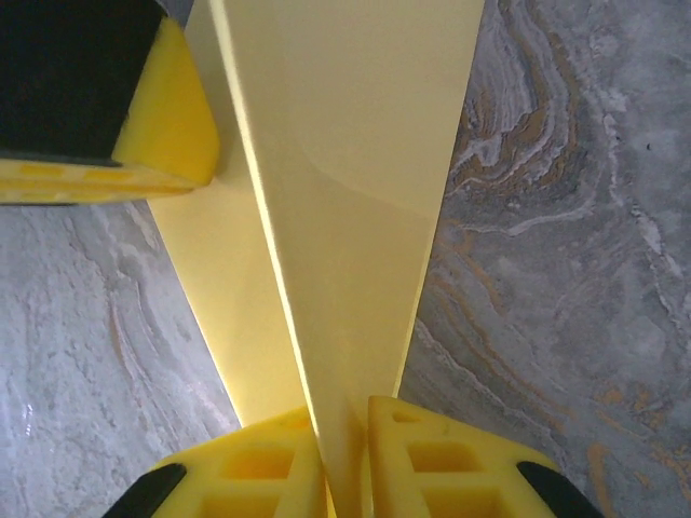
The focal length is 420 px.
Comparing the spot at (x=238, y=123) with the spot at (x=594, y=48), the nearer to the camera is the spot at (x=594, y=48).
Depth comparison of the spot at (x=438, y=448) and the spot at (x=423, y=155): the farther is the spot at (x=423, y=155).
Along the camera's viewing axis, the spot at (x=350, y=201) is 111 millimetres out.
The camera is separated from the spot at (x=543, y=338) by 96 millimetres.
The estimated depth of the spot at (x=319, y=187) from the camera is 113 millimetres.
